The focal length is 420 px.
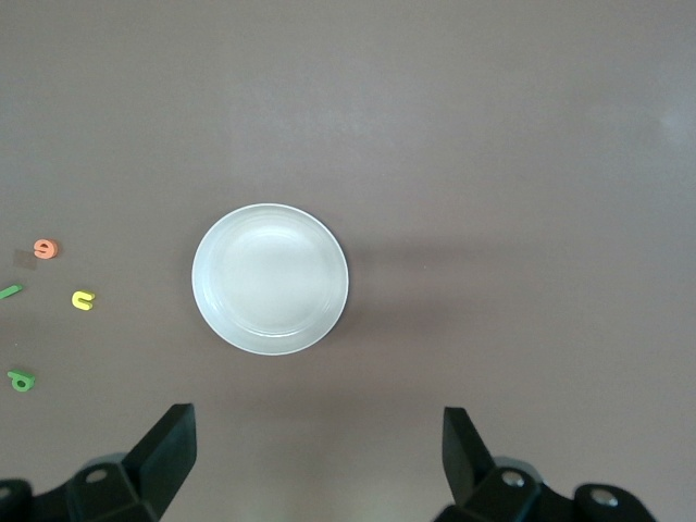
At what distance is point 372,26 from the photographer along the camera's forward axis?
1.636 ft

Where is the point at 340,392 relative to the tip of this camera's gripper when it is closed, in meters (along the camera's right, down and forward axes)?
(-0.003, 0.122, 0.427)

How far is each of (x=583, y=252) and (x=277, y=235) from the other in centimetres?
40.4

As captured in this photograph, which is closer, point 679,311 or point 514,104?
point 514,104

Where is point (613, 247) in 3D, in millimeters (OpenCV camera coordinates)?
(349, -20, 554)

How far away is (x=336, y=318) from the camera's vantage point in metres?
0.545

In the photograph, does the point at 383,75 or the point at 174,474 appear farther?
the point at 383,75

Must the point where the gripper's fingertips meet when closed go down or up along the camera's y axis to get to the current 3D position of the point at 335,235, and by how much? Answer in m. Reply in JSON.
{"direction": "up", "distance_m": 0.095}

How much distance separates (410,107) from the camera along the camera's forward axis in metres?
0.517

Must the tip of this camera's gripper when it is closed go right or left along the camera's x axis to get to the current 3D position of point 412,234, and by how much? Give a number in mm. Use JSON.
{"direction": "right", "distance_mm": 91}

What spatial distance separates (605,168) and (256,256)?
0.463 meters

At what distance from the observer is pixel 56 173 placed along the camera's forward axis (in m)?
0.528

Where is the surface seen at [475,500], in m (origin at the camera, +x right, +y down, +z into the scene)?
(0.029, 0.055, 0.097)

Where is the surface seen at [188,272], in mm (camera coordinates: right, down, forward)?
(-214, 13, 556)

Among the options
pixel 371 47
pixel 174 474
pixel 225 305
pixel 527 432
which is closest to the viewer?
pixel 174 474

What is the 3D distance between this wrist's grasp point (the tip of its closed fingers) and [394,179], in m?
0.411

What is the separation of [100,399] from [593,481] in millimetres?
728

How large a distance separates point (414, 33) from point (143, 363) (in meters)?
0.558

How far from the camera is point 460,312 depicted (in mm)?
569

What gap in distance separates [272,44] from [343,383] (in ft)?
1.468

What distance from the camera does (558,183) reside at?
0.537 metres

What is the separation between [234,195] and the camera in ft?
1.760

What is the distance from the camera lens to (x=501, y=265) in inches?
21.95

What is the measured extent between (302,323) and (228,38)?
0.365 m

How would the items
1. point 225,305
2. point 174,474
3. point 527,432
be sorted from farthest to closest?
point 527,432 → point 225,305 → point 174,474

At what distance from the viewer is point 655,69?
51.1 cm

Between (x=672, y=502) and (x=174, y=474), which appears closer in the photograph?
(x=174, y=474)
